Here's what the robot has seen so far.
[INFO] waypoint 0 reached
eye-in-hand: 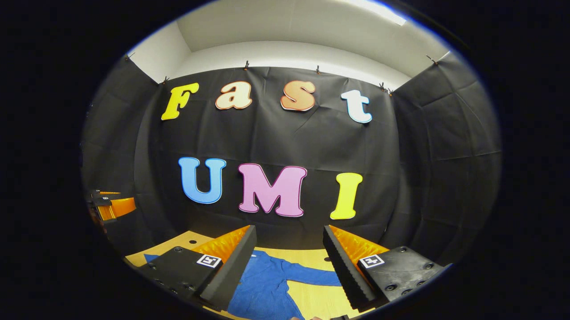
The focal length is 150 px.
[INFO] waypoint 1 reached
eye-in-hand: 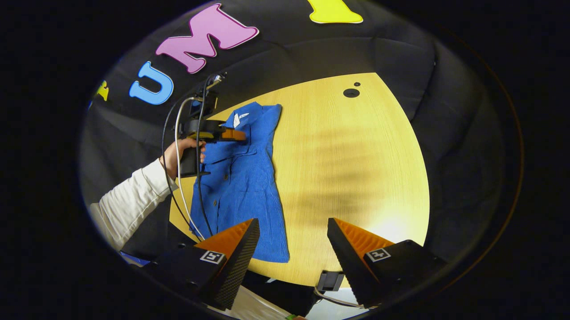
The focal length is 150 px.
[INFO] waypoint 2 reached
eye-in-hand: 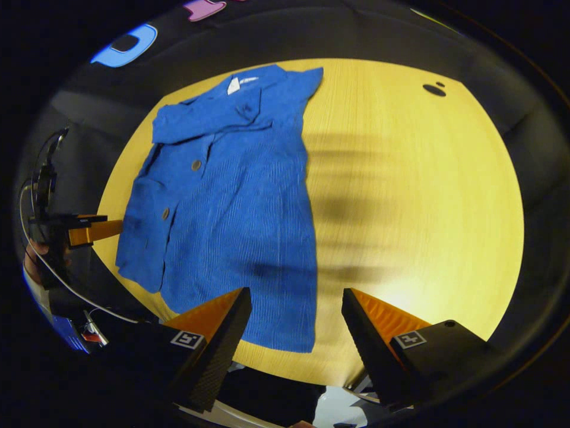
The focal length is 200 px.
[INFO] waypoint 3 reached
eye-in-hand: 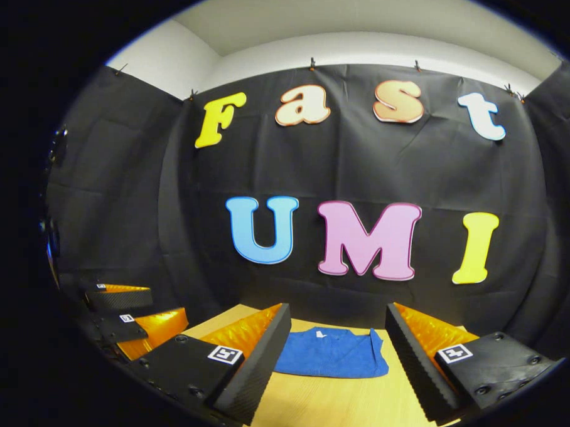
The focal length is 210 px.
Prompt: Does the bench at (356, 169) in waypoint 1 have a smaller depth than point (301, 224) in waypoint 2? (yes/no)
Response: No.

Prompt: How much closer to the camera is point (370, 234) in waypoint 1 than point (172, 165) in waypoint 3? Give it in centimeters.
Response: 86.9 centimetres.

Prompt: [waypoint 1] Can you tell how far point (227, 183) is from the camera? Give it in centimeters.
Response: 44.5 centimetres.

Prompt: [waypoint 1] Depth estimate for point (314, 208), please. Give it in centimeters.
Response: 30.3 centimetres.

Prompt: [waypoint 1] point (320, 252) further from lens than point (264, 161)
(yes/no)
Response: No.

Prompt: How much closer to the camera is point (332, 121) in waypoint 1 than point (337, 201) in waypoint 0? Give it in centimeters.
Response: 33.4 centimetres.

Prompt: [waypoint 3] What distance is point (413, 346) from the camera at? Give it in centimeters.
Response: 6.3 centimetres.

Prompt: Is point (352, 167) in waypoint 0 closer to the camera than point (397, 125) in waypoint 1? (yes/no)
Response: No.

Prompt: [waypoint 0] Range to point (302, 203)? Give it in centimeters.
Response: 71.2 centimetres.

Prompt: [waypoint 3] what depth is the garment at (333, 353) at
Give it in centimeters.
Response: 52.7 centimetres.

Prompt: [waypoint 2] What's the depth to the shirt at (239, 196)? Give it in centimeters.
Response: 25.0 centimetres.

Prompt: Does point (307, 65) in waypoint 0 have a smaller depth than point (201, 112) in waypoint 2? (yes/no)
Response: No.

